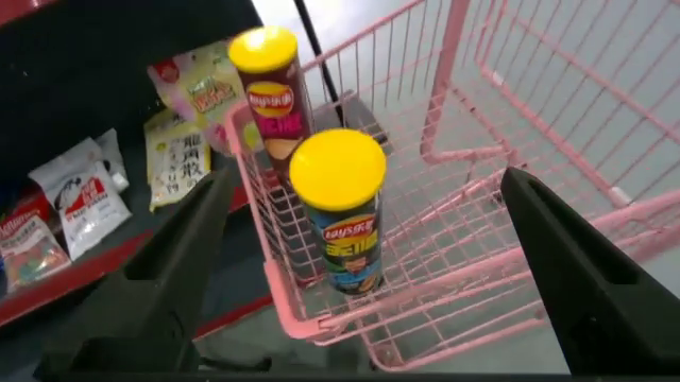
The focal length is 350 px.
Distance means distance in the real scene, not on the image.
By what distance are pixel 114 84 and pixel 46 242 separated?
1.128ft

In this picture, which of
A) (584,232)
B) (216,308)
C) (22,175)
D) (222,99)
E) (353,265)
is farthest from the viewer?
(216,308)

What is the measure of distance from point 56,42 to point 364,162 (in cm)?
71.5

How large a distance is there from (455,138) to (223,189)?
1180 mm

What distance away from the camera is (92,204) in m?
0.69

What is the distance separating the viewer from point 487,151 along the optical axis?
82.9cm

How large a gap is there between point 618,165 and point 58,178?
4.785ft

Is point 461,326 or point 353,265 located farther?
point 461,326

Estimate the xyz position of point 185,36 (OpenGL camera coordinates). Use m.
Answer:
(-0.305, 0.319, -0.703)

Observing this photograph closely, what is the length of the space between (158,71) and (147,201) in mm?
260

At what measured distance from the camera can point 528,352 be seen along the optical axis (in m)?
0.86

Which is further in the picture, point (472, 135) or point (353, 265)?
point (472, 135)

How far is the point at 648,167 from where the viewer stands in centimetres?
102.7

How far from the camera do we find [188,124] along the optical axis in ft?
2.45

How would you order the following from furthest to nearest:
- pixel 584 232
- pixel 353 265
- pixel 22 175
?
pixel 22 175 > pixel 353 265 > pixel 584 232

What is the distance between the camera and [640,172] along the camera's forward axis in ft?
3.36

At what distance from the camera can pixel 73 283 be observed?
0.69 metres

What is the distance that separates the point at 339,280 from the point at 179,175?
0.46m

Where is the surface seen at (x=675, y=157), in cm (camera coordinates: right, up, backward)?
(100.3, 10.8, -102.0)

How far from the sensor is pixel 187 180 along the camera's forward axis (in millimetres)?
669

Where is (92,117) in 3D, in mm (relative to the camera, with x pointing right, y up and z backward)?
(-535, 169, -765)

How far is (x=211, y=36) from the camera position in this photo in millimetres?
720

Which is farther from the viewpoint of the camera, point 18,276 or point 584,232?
point 18,276
